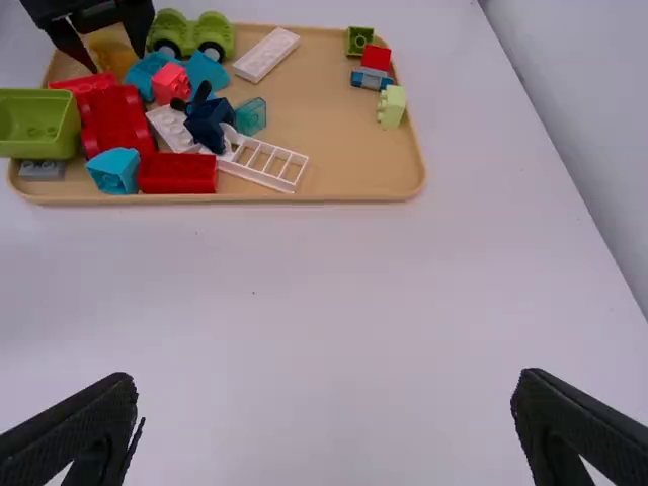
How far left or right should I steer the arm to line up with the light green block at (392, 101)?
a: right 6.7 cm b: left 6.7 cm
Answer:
a
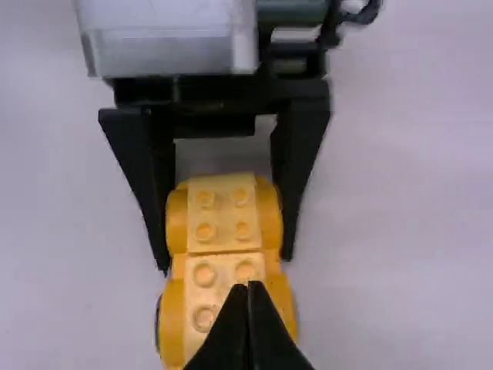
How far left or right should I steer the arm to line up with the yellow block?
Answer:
left 1.2 cm
